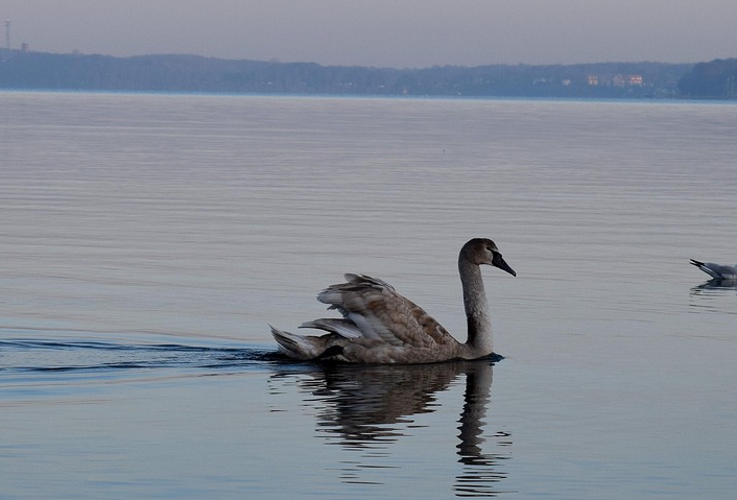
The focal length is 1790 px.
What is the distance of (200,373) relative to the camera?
20.1m

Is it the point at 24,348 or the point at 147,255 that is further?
the point at 147,255

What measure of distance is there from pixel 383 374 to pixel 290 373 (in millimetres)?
1167

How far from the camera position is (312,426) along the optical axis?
56.5ft

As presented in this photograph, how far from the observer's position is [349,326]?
21409 mm

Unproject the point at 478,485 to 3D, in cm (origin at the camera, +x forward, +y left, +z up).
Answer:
(1461, -89, -191)

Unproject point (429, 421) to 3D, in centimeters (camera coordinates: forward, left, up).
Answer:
(1781, -60, -169)

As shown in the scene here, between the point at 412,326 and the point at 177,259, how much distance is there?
11366mm

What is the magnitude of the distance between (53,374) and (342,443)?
468 centimetres

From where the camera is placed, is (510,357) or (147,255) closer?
(510,357)

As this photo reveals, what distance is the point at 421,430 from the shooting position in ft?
56.7

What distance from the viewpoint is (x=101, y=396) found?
60.5 ft

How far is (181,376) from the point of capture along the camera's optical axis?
1990cm

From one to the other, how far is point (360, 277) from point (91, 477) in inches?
293

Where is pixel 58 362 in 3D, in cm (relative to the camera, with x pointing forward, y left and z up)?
(2044, 352, -128)

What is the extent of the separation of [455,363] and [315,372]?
192 cm

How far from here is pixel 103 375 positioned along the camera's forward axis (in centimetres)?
1975

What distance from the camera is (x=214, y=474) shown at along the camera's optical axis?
1479 centimetres

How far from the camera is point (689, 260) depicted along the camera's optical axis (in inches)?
1325

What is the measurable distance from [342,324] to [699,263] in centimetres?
1151
